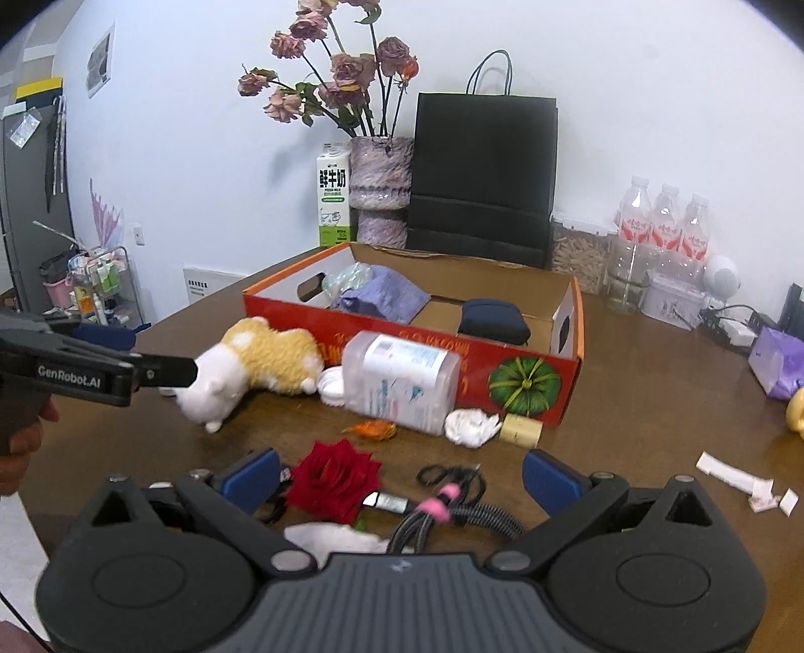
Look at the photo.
[request] The red rose at (333, 481) — how wide is it in reality?
[reply] 4.6 cm.
